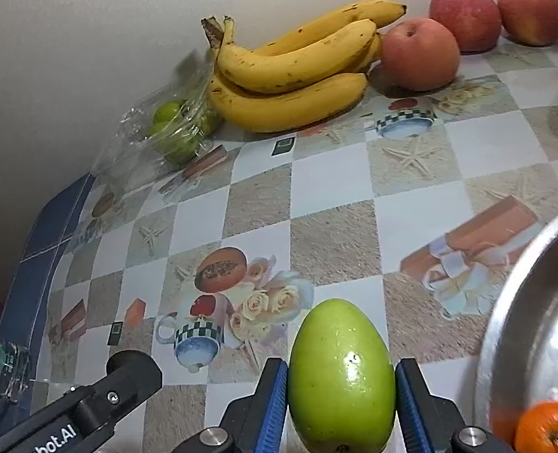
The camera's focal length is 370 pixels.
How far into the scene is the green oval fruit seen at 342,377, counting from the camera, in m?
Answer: ~0.099 m
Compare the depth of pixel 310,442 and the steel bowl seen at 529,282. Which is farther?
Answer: The steel bowl seen at 529,282
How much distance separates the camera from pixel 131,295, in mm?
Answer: ~343 mm
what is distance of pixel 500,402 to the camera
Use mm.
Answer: ~129 mm
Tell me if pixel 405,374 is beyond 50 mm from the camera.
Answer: Yes
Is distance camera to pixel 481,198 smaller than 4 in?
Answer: No
